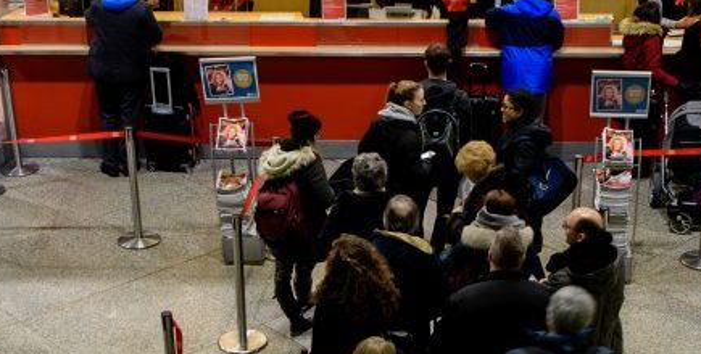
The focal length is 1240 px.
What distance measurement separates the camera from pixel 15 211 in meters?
8.93

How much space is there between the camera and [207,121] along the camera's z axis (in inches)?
388

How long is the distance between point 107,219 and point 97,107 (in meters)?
1.36

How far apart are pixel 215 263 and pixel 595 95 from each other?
273cm

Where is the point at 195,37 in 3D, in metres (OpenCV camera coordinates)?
(-1.19, -1.07, 9.51)

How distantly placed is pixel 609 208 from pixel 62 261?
11.6ft

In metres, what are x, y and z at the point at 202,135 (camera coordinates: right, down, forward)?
(-1.17, -0.33, 9.85)

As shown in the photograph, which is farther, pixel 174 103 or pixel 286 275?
pixel 174 103

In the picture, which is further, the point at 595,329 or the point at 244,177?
the point at 244,177

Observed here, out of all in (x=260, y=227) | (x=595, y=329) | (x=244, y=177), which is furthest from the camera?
(x=244, y=177)

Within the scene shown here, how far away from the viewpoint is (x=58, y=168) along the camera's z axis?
9.75m

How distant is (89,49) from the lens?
9.42 m

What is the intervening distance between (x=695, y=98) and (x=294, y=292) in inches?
133

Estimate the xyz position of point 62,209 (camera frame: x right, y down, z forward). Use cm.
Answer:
(-206, 23, 897)

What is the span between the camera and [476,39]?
9.38m

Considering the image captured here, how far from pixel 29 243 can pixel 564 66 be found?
13.6ft

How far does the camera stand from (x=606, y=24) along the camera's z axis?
30.6 ft

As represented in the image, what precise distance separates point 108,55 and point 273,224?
3.19m

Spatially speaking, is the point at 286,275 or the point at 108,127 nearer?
the point at 286,275

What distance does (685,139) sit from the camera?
8.28m

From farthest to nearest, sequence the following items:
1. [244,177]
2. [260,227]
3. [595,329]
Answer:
[244,177]
[260,227]
[595,329]

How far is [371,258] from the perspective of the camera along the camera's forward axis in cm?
527

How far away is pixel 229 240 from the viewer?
778 centimetres
